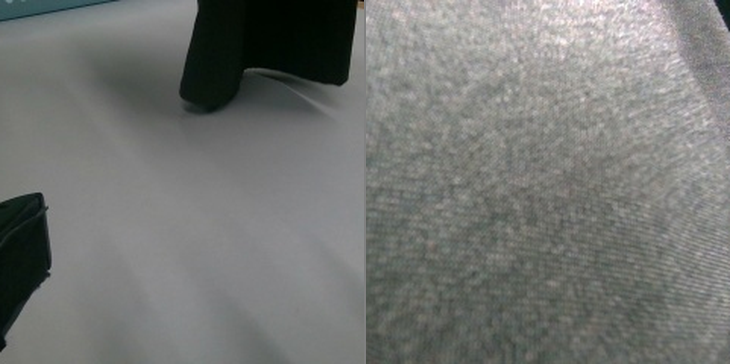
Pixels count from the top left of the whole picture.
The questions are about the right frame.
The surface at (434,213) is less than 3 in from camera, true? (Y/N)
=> Y
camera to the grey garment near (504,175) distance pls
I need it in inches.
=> 2.2 in
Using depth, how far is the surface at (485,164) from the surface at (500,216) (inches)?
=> 0.4 in
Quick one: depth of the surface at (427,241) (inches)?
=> 2.0 in
